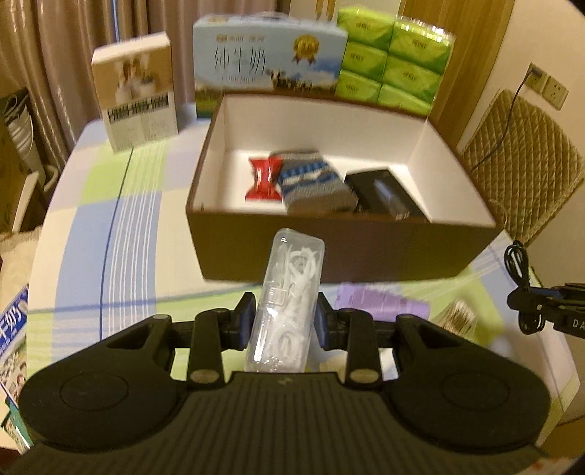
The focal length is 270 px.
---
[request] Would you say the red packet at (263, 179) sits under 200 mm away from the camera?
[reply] no
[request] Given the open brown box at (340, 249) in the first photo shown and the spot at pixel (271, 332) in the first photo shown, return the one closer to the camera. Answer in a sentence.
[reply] The spot at pixel (271, 332) in the first photo shown is closer to the camera.
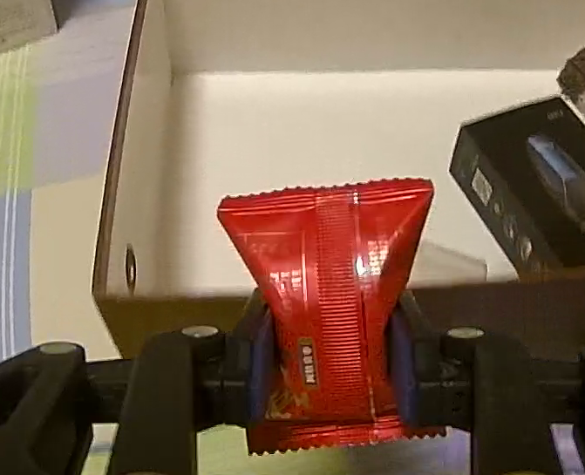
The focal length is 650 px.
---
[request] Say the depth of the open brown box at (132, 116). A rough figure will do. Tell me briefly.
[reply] Somewhere near 290 mm.
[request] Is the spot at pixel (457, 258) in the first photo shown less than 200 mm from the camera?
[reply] no
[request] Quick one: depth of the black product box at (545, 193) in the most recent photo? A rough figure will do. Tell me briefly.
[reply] Close to 340 mm.
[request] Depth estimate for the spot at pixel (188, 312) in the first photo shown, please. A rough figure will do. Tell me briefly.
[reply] Looks like 272 mm.
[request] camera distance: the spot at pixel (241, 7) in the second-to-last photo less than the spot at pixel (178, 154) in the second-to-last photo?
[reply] no
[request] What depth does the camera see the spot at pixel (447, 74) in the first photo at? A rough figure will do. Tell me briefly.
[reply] 636 mm or so.
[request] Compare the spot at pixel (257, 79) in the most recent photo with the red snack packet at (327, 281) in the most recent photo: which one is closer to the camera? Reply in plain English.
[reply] Looks like the red snack packet at (327, 281) in the most recent photo.
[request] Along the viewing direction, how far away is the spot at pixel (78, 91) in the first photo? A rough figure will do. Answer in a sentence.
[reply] The camera is 949 mm from the spot at pixel (78, 91) in the first photo.
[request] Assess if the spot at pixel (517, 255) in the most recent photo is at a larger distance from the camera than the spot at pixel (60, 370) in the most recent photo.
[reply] yes
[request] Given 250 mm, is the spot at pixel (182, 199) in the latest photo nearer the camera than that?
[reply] no
